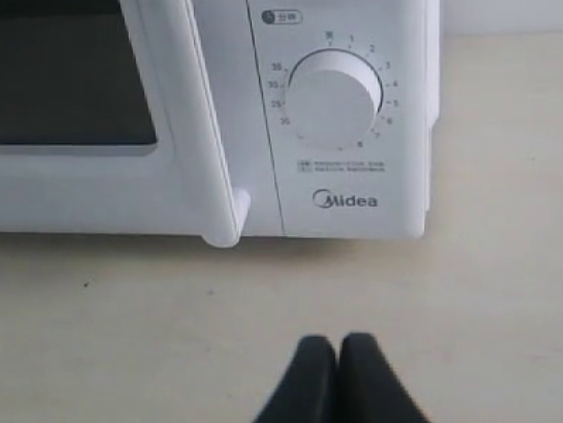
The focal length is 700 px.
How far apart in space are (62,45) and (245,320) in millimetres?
169

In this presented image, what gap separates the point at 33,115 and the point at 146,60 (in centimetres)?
10.5

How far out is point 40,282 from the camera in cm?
43.4

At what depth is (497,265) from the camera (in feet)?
1.268

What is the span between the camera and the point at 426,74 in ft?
1.078

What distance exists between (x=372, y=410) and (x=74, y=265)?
14.91 inches

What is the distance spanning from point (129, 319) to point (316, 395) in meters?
0.317

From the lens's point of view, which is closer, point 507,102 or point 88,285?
point 88,285

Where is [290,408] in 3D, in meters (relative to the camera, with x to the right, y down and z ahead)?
(0.001, 0.025, 0.091)

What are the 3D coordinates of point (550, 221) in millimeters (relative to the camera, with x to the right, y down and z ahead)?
(163, 6, 411)

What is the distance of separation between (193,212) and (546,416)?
206 millimetres

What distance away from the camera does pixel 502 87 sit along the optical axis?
21.76 inches

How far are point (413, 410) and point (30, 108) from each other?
0.350m

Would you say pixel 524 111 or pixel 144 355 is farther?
pixel 524 111

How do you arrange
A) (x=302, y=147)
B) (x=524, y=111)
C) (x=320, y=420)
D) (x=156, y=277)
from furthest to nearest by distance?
(x=524, y=111)
(x=156, y=277)
(x=302, y=147)
(x=320, y=420)

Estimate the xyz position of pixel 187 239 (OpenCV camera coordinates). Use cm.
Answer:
(-5.9, 1.8, 44.6)

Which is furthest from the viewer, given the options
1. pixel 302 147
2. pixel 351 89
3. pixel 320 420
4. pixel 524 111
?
pixel 524 111

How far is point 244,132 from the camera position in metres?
0.363

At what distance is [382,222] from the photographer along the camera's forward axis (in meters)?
0.377

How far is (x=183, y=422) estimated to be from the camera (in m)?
0.334

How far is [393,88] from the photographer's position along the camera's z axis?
1.070 ft

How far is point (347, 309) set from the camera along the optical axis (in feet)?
1.236

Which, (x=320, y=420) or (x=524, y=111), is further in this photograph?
(x=524, y=111)
